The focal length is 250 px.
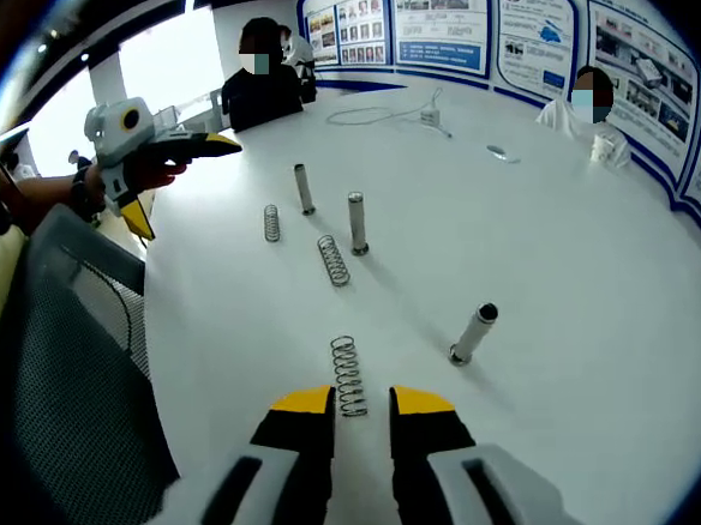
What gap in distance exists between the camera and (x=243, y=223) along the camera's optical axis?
280 mm

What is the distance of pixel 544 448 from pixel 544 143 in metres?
0.68

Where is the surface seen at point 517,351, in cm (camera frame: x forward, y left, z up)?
(14.5, -12.0, -6.5)

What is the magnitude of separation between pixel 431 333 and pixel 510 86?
2.30 m

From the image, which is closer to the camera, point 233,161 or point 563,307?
point 563,307

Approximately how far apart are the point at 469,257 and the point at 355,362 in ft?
0.46

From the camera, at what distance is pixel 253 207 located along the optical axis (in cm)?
30.2

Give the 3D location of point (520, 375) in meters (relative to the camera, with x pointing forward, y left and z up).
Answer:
(0.133, -0.116, -0.078)

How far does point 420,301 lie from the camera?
18.6cm

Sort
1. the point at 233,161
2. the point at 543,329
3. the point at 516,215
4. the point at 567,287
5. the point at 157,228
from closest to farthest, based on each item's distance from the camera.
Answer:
the point at 543,329
the point at 567,287
the point at 516,215
the point at 157,228
the point at 233,161

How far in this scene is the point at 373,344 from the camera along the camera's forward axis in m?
0.17

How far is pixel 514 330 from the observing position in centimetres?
15.8

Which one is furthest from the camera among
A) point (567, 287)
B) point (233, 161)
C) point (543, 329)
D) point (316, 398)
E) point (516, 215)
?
point (233, 161)

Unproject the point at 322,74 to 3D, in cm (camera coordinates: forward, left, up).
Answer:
(335.1, 51.2, 312.8)

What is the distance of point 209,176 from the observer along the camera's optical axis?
1.332 feet

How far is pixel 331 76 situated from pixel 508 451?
14.287 feet

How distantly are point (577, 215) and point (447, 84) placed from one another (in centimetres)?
241.7

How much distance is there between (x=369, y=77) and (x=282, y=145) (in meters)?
3.11

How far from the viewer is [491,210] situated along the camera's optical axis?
260mm

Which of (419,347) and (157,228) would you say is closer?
(419,347)

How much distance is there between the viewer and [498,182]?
0.30m

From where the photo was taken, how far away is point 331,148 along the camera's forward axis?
418 millimetres

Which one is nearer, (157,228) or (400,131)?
(157,228)
